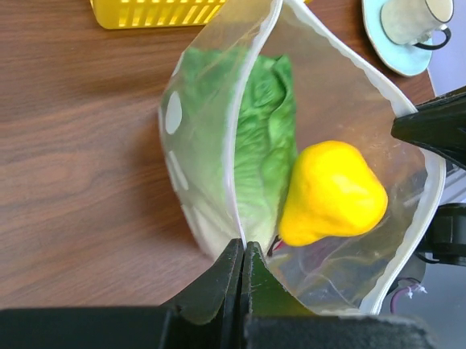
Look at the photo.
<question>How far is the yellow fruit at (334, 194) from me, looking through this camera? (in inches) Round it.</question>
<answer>Around 8 in.</answer>
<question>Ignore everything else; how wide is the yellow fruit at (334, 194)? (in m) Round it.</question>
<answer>I'd put it at 0.07 m.</answer>
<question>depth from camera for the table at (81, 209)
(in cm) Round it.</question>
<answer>Depth: 32 cm.</answer>
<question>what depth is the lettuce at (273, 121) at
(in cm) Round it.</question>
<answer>It's roughly 21 cm from the lens.</answer>
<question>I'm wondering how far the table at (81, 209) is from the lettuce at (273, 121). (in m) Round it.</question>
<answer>About 0.23 m, straight-line.</answer>
